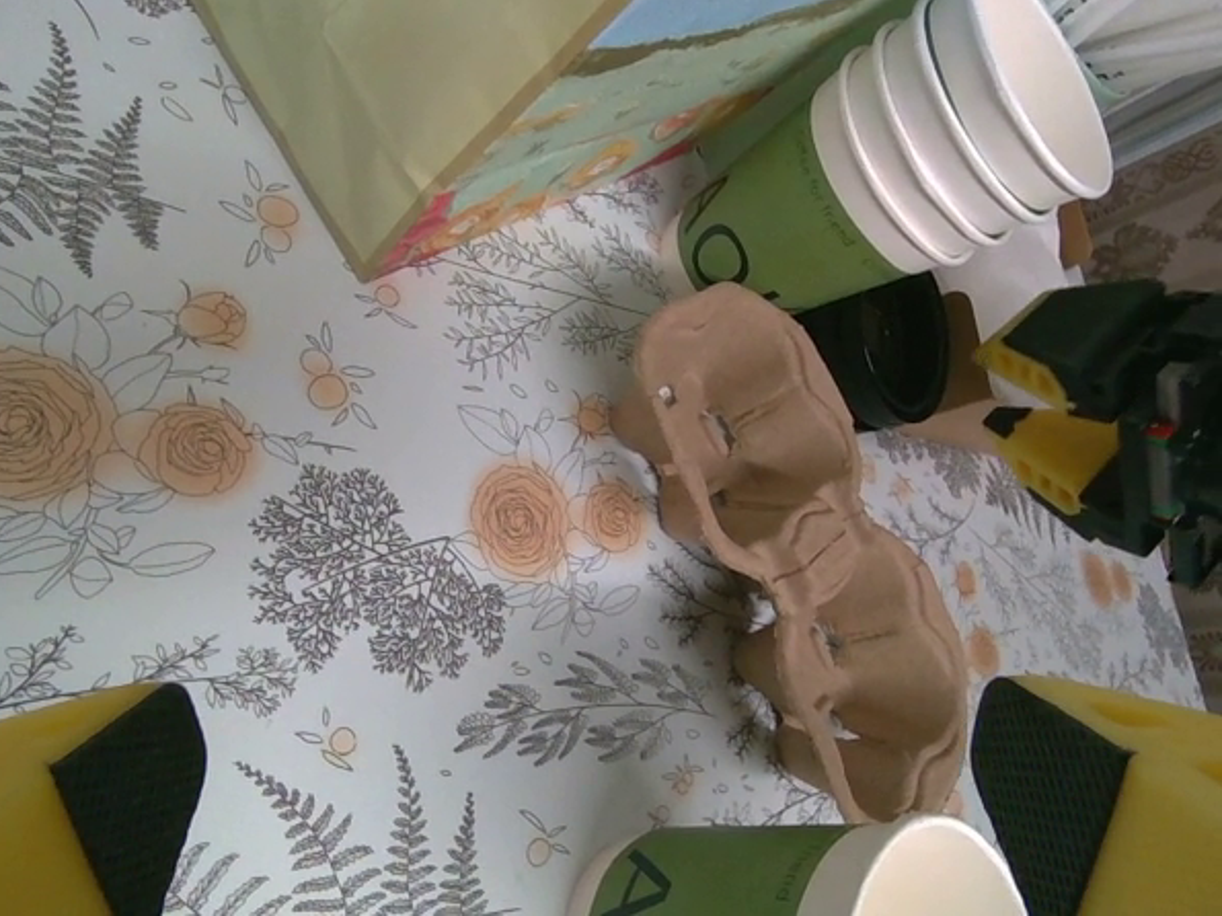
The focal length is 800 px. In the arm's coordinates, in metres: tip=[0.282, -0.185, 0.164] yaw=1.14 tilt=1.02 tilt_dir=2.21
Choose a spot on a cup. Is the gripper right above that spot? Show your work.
Cup: pixel (986, 85)
Where the gripper would land: (230, 740)
Gap right in the picture ≈ 0.145 m
Gap up in the picture ≈ 0.177 m
Picture right, in the arm's axes = (cos(yaw), sin(yaw)) = (cos(1.14), sin(1.14)) = (0.418, 0.909)
Picture up, in the arm's axes = (-sin(yaw), cos(yaw)) = (-0.909, 0.418)
Move = gap right · picture right + gap up · picture up = 0.145 · (0.418, 0.909) + 0.177 · (-0.909, 0.418) = (-0.100, 0.206) m
New position = tip + move = (0.282, -0.185) + (-0.100, 0.206) = (0.182, 0.021) m
Distance to move = √((-0.100)² + 0.206²) = 0.229 m
Lined up (within 0.02 m)? 0.229 ≥ 0.02, so no
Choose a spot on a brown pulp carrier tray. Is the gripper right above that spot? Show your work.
Brown pulp carrier tray: pixel (736, 411)
Where the gripper would land: (230, 740)
Gap right in the picture ≈ 0.185 m
Gap up in the picture ≈ 0.132 m
Picture right, in the arm's axes = (cos(yaw), sin(yaw)) = (cos(1.14), sin(1.14)) = (0.418, 0.909)
Picture up, in the arm's axes = (-sin(yaw), cos(yaw)) = (-0.909, 0.418)
Move = gap right · picture right + gap up · picture up = 0.185 · (0.418, 0.909) + 0.132 · (-0.909, 0.418) = (-0.043, 0.223) m
New position = tip + move = (0.282, -0.185) + (-0.043, 0.223) = (0.239, 0.038) m
Distance to move = √((-0.043)² + 0.223²) = 0.227 m
Lined up (within 0.02 m)? 0.227 ≥ 0.02, so no
